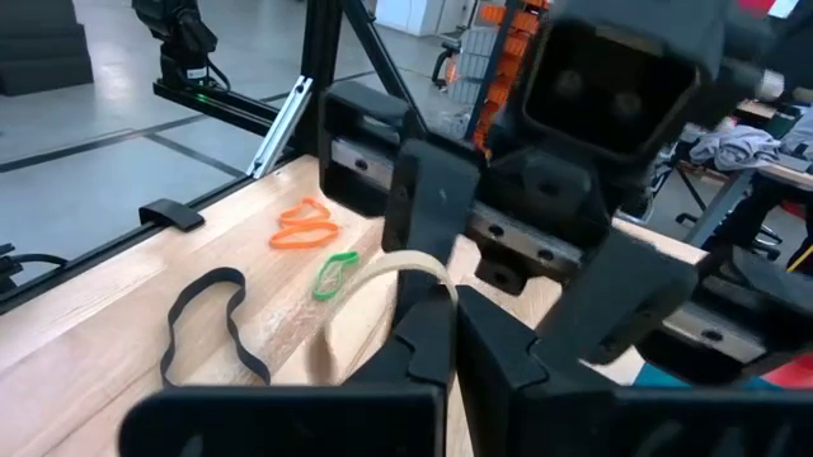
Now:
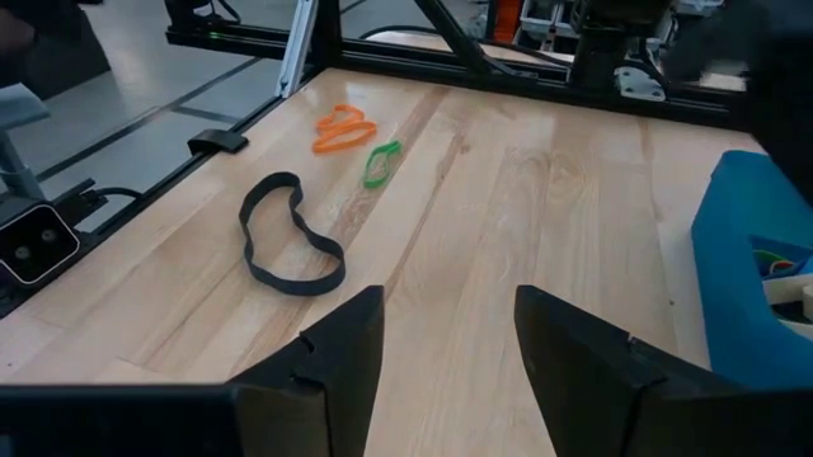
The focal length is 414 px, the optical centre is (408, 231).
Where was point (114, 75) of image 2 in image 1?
[96, 88]
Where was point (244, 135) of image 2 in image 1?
[201, 213]
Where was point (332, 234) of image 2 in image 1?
[264, 350]
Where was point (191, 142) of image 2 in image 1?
[143, 210]
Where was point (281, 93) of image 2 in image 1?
[253, 172]
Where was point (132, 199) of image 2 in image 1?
[54, 267]
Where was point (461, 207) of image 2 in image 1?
hidden
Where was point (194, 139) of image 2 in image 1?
[147, 207]
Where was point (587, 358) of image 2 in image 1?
on the gripper
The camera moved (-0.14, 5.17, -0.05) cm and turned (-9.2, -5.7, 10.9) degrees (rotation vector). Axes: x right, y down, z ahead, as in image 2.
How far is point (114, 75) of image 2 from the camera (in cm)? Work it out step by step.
In image 1: (96, 88)
Lens distortion: small
Without the rotation = (96, 88) rotated by (9.2, 5.7, -10.9) degrees = (114, 81)
Parallax in y = 81 - 75 = 6 px, too small to triangulate
Estimated depth ≈ 261.9 cm
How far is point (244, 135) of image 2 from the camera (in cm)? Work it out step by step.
In image 1: (201, 213)
Lens distortion: small
Without the rotation = (201, 213) rotated by (9.2, 5.7, -10.9) degrees = (242, 183)
Parallax in y = 183 - 135 = 48 px
Pixels from centre = 183 - 231 = -48 px
Depth = (focal length × move down - pixels from centre × move ahead) / parallax = (414 × 5.17 - (-48) × (-0.05)) / 48 = (2140.38 - 2.4) / 48 = 2137.98 / 48 = 44.5 cm
